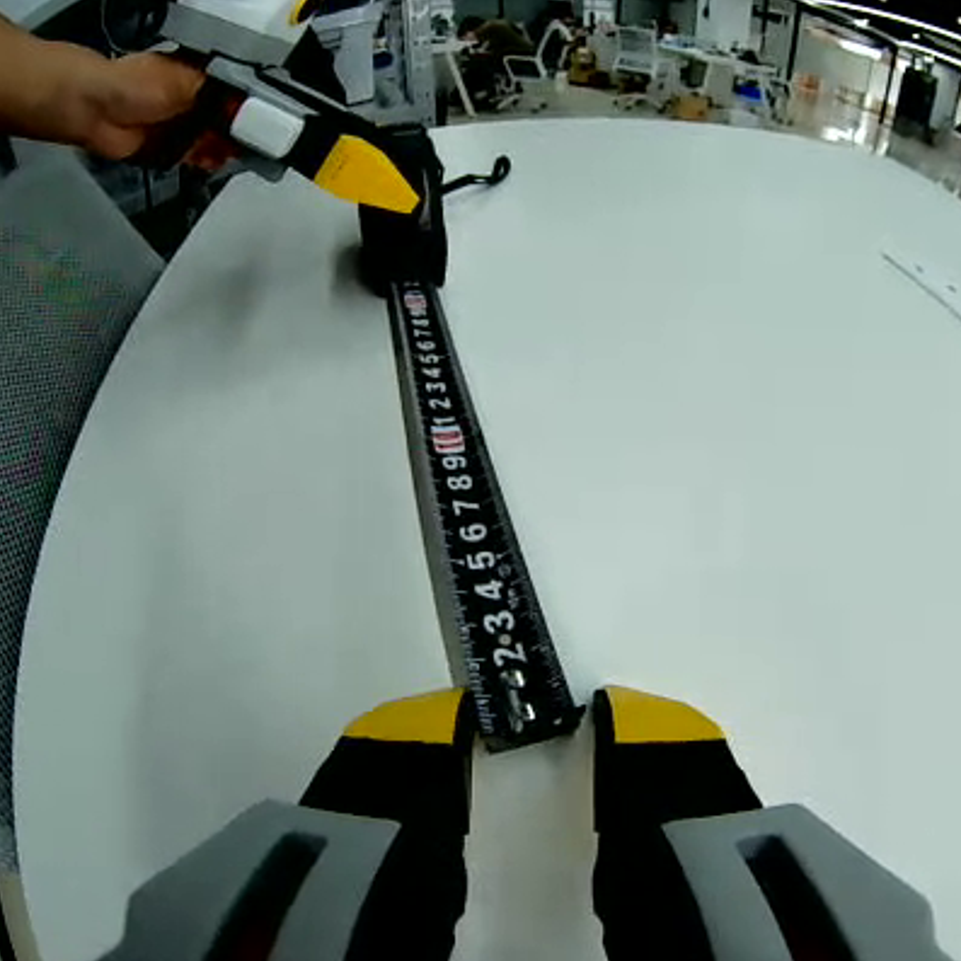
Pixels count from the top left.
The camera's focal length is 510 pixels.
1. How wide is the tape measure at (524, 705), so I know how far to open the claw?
2.6 centimetres wide.
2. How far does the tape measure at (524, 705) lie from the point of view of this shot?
10.7 centimetres.
